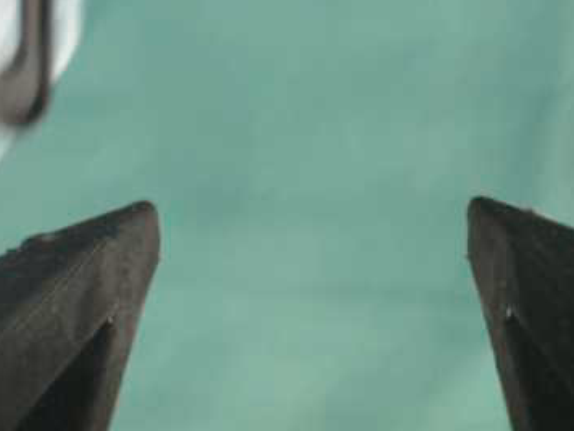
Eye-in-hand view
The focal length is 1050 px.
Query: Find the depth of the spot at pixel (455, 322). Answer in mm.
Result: Somewhere near 420mm.
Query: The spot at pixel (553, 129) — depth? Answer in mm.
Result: Around 386mm.
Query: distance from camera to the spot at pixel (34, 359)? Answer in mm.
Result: Its depth is about 113mm.
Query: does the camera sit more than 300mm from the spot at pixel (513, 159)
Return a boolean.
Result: True
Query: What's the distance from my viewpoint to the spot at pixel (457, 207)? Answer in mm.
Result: The camera is 400mm from the spot at pixel (457, 207).
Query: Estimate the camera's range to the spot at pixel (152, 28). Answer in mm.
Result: 374mm, roughly.
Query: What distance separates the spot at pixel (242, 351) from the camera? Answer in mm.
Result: It's roughly 427mm from the lens.
